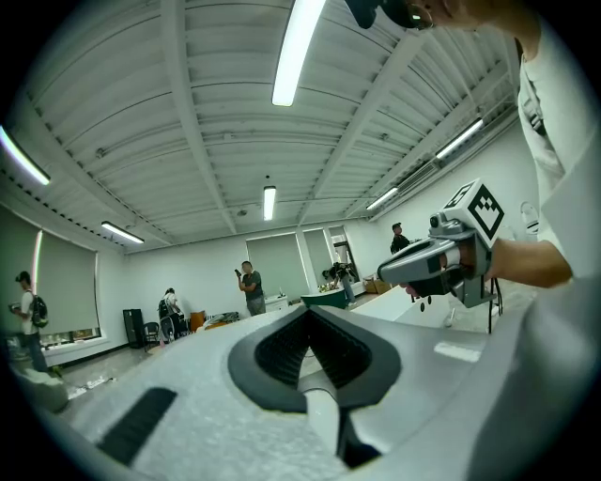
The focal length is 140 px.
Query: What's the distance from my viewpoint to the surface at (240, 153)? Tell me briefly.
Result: Looking through the camera, the surface at (240, 153) is about 1.696 meters away.
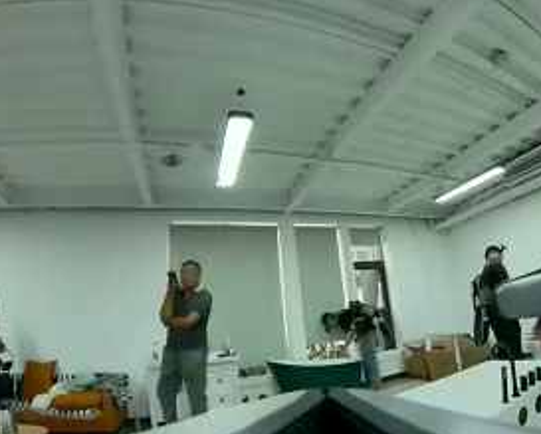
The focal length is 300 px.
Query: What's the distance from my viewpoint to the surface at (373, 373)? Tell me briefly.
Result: Looking through the camera, the surface at (373, 373) is about 3.326 meters away.
